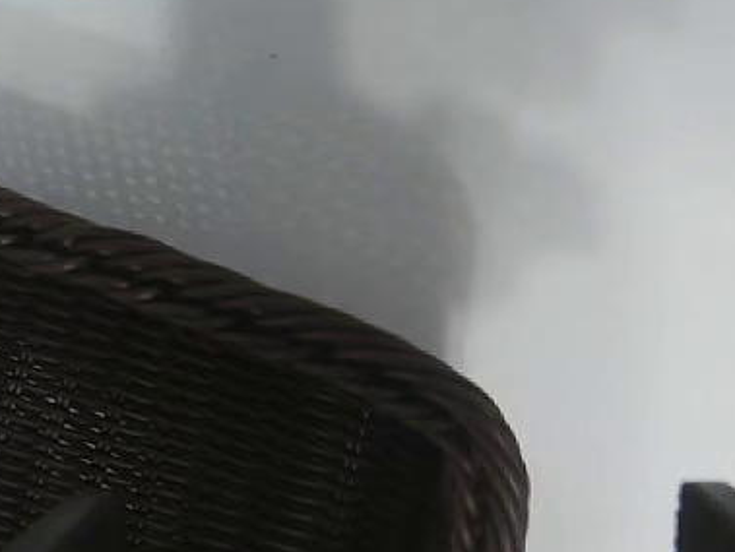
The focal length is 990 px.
From where the picture was taken, pixel <276, 59> is about 33.3 cm away.
Along the camera's viewing axis, pixel <582, 49> is 31.7 cm out.
The camera sees pixel <307, 423> at a depth of 30.5 cm.
Relative to the camera, pixel <466, 314> sits at a depth of 31.7 cm.
The scene depth at pixel <596, 279> is 30.9 cm.
